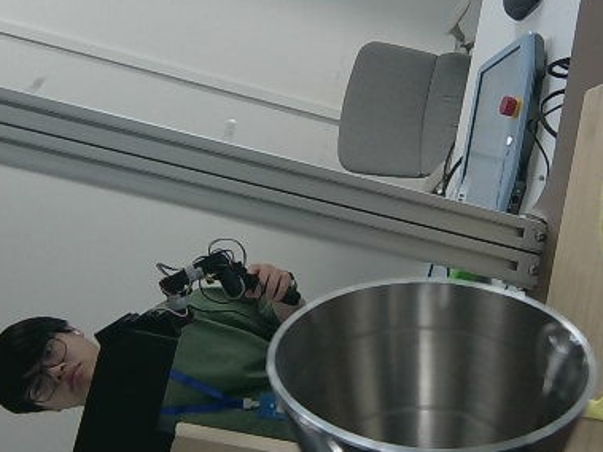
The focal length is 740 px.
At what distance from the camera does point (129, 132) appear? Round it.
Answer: 0.6 m.
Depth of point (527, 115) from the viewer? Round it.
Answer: 1.0 m.
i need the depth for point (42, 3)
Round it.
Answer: 2.6 m.
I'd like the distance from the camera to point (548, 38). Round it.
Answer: 1.1 m.
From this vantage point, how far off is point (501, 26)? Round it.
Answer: 1.3 m.
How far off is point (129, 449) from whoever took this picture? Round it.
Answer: 1.2 m.
